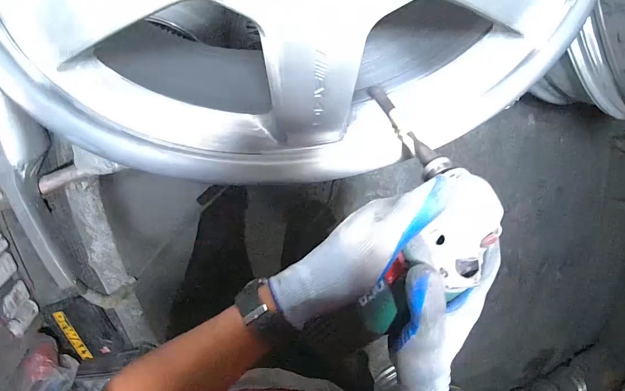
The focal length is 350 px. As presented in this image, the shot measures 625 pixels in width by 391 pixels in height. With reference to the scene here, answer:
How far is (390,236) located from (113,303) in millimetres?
452

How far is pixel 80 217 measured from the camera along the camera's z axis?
105.5 centimetres

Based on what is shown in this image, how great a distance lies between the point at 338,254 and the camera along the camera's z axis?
25.8cm

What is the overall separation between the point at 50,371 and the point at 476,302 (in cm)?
124.3

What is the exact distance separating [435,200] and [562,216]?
61.57 inches

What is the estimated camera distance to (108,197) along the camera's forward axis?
107.2 cm

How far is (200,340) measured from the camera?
255 mm

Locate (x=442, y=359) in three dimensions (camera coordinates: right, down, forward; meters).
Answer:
(0.115, 0.140, 0.261)

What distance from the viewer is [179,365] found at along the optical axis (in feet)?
0.800

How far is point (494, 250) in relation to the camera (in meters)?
0.262

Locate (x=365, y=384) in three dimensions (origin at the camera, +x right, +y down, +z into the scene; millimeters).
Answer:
(85, 292, 478)

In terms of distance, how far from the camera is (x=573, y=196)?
131.9 cm

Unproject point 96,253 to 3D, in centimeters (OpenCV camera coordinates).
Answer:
(-81.1, 19.3, 110.3)

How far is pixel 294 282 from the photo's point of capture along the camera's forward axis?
262mm

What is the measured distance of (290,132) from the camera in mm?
327
